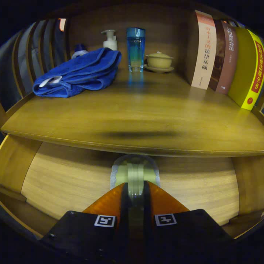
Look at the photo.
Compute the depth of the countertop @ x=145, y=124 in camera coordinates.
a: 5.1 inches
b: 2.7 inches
a
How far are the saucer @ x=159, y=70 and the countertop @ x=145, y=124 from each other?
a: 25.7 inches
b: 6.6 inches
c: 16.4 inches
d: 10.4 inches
d
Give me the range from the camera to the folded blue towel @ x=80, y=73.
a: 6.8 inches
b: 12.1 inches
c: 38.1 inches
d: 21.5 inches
a
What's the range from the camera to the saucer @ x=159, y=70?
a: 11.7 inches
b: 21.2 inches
a
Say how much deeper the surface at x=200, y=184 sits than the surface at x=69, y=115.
0.9 inches
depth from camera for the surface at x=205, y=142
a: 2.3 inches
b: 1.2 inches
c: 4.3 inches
c
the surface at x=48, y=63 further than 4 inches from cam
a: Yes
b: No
a
